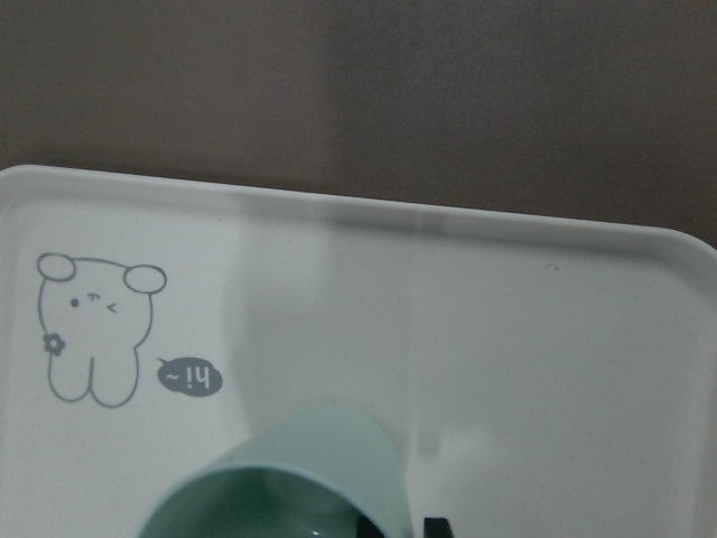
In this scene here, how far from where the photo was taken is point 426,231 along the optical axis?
7.83 inches

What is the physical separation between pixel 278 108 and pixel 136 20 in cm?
7.3

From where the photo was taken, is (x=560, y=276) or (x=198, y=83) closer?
(x=560, y=276)

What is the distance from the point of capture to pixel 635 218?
0.19 meters

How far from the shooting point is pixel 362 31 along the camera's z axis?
8.08 inches

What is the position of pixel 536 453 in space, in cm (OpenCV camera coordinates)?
(6.8, 7.1, 19.8)

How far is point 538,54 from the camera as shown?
0.644ft

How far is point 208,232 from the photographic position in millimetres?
213

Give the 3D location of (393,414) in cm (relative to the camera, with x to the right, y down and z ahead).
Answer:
(1.4, 5.8, 20.5)

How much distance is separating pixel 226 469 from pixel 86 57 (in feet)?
0.60

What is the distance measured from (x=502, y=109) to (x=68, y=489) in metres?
0.24

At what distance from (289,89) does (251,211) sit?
52 millimetres

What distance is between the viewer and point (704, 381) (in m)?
0.19

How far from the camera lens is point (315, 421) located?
20.5 centimetres

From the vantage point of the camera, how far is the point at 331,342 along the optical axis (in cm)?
20.8

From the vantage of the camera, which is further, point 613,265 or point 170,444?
point 170,444

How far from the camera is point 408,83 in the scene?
0.20 metres

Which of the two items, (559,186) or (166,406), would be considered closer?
(559,186)

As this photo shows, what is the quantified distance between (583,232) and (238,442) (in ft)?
0.52

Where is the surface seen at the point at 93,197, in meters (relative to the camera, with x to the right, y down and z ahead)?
(-0.112, -0.029, 0.218)

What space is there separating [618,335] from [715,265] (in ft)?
0.13
